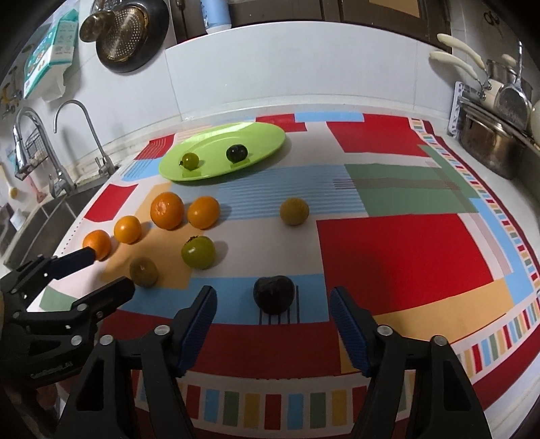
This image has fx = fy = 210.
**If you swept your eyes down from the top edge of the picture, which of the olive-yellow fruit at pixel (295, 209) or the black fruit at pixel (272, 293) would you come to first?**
The olive-yellow fruit.

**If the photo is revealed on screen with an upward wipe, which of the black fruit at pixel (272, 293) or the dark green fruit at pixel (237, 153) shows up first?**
The black fruit.

